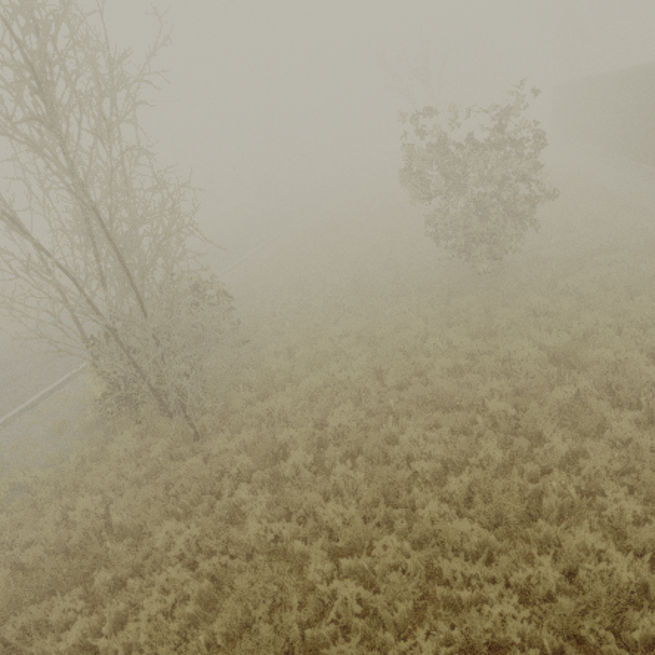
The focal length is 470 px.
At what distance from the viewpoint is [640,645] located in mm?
4856

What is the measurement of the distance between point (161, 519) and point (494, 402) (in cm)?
619

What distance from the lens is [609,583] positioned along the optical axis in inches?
210

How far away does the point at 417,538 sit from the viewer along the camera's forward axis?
6757 millimetres

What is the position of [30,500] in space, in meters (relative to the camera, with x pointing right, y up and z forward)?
(-5.94, -3.49, 9.80)

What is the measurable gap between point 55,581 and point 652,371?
10676 mm

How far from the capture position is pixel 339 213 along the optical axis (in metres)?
32.9

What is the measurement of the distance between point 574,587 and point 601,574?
365 millimetres

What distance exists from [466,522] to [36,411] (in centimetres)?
1224

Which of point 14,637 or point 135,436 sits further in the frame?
point 135,436

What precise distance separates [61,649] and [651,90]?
25.1 metres

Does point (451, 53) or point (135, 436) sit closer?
point (135, 436)

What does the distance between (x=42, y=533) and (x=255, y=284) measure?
12.5 metres

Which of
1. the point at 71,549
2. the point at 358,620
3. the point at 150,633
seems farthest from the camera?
the point at 71,549

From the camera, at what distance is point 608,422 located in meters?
7.92

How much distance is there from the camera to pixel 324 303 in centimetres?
1643

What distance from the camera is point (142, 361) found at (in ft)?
33.8

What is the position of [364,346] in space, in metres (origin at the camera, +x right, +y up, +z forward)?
(1.05, -0.53, 12.81)

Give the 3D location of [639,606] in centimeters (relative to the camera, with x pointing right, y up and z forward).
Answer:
(368, -329, 529)

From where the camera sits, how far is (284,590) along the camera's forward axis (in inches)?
262

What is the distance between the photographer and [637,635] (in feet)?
15.8

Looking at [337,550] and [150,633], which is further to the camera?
[337,550]

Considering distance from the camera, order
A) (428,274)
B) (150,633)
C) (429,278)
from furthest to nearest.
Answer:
1. (428,274)
2. (429,278)
3. (150,633)
